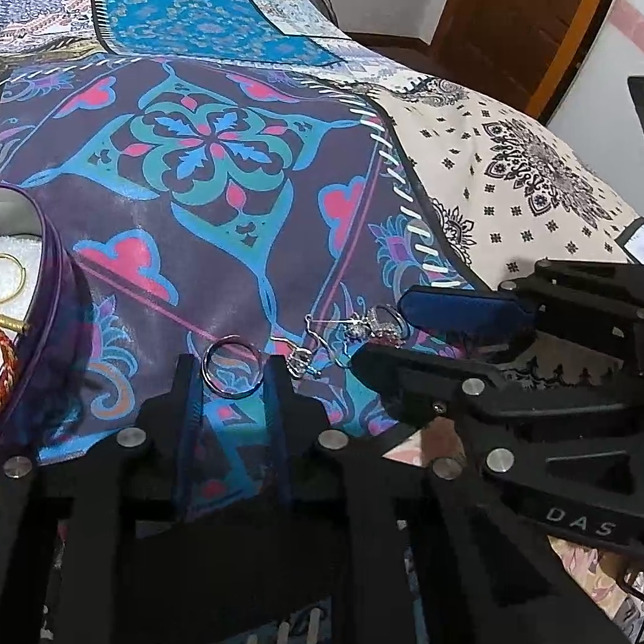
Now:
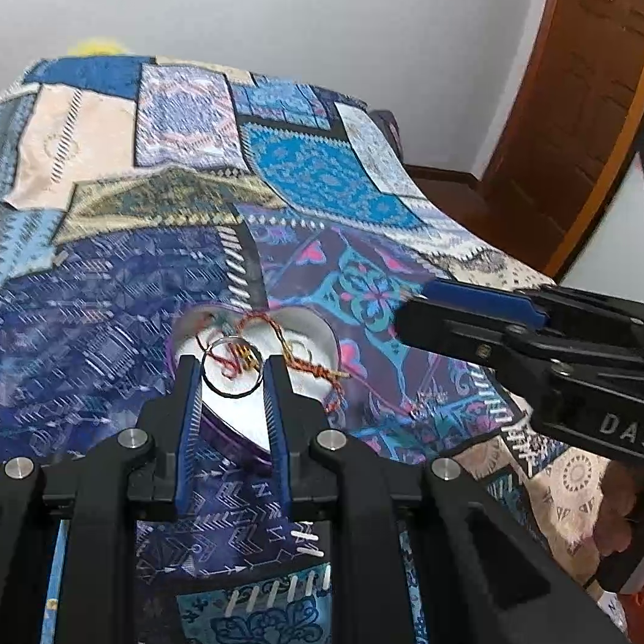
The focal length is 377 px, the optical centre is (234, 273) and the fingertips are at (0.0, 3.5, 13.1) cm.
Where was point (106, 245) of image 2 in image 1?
out of view
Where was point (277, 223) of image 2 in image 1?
[55, 71]
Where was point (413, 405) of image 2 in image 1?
[295, 345]
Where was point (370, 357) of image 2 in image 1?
[185, 259]
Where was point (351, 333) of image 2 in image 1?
[145, 217]
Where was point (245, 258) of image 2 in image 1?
out of view
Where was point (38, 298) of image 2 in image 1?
out of view
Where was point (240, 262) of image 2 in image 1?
out of view
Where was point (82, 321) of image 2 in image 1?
out of view
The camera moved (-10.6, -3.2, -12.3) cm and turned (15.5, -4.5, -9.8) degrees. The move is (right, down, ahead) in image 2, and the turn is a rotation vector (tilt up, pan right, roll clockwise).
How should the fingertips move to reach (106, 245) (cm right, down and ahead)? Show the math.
Match in image 1: out of view, so can't triangulate
Estimated depth ≈ 27.0 cm
Right of the camera ≈ -9.6 cm
Down from the camera ≈ -2.1 cm
Offset = (right, down, depth) − fingertips = (-9.6, -2.1, 27.0) − (0.0, 3.5, 13.1) = (-9.6, -5.6, 13.9) cm
Between the fingers? no
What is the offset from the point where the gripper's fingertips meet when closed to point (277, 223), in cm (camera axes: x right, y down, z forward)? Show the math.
Match in image 1: (55, 71)
Lens distortion: too large to triangulate
Estimated depth ≈ 32.5 cm
Right of the camera = (x − centre x) × depth / focal length = (277 − 234) × 32.5 / 377 = 3.7 cm
Down from the camera = (y − centre y) × depth / focal length = (223 − 273) × 32.5 / 377 = -4.3 cm
Offset = (right, down, depth) − fingertips = (3.7, -4.3, 32.5) − (0.0, 3.5, 13.1) = (3.7, -7.8, 19.4) cm
Between the fingers? no
